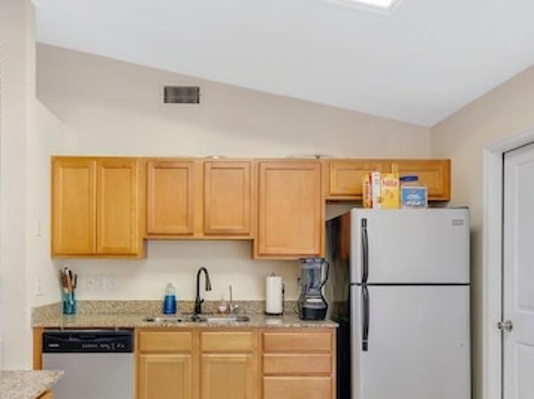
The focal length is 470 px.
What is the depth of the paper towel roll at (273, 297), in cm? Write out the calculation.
Endpoints: (274, 274), (274, 315)
Actual size ≈ 32.9 cm
Apparent size = 315 − 274 = 41 px
Distance from the camera = focal length × actual size ÷ apparent size = 470 × 32.9 ÷ 41 = 377.1 cm
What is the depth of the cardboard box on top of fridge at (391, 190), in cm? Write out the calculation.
Endpoints: (390, 173), (390, 208)
Actual size ≈ 25.5 cm
Apparent size = 208 − 173 = 35 px
Distance from the camera = focal length × actual size ÷ apparent size = 470 × 25.5 ÷ 35 = 342.4 cm
